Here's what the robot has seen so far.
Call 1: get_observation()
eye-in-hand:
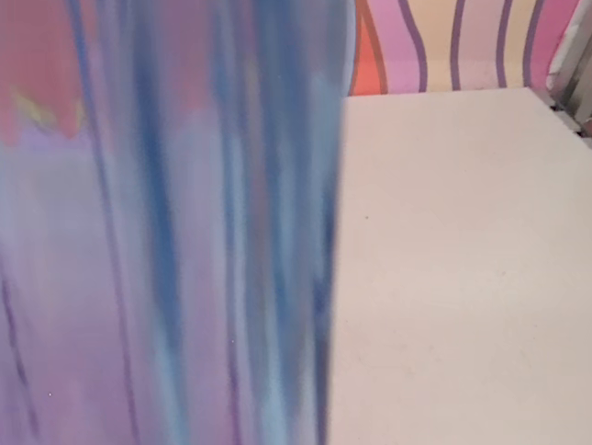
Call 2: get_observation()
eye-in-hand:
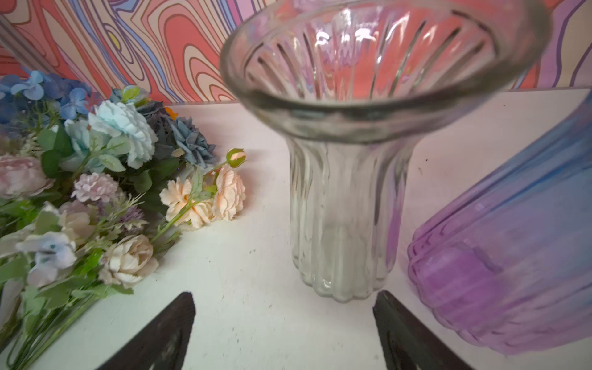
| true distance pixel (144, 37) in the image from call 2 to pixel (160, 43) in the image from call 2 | 3.7 cm |
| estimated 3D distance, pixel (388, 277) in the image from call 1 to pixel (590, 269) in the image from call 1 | 8.3 cm |
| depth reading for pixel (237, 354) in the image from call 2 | 20.3 cm |
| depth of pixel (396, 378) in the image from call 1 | 24.1 cm |
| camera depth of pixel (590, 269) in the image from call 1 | 30.7 cm |
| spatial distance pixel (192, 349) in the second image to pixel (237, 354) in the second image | 5.0 cm |
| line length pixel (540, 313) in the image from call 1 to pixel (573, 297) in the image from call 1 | 1.8 cm |
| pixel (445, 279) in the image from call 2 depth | 16.3 cm |
